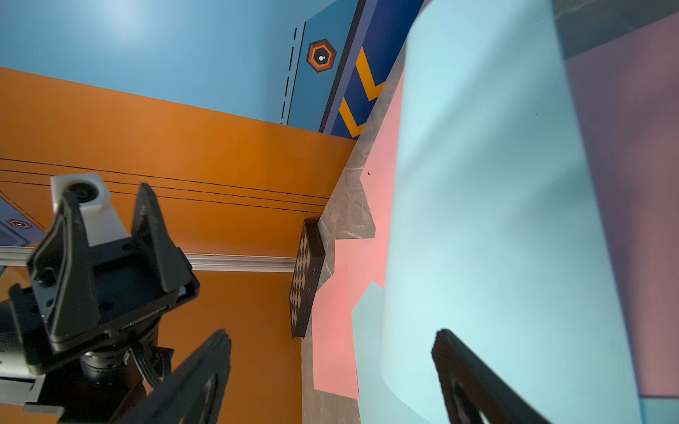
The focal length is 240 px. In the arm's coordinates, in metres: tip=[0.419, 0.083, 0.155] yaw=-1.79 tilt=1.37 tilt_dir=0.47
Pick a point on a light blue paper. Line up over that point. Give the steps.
Light blue paper: at (498, 265)
Where the gripper would land: (579, 336)
Offset right in the image: about -0.036 m
Offset up in the image: about 0.043 m
Image right, in the arm's axes = (cos(yaw), sin(yaw)) = (cos(-1.79), sin(-1.79)) = (-0.217, -0.976)
Image up, in the arm's axes = (-sin(yaw), cos(yaw)) = (0.976, -0.217)
Move = offset right * image right + offset up * image up = -0.036 * (-0.217, -0.976) + 0.043 * (0.976, -0.217) = (0.050, 0.026) m
New position = tip + move = (0.419, 0.083) + (0.050, 0.026) = (0.469, 0.109) m
Length of the move = sqrt(0.050^2 + 0.026^2) = 0.056 m
Lined up to begin with (within 0.02 m)? 0.056 >= 0.02, so no
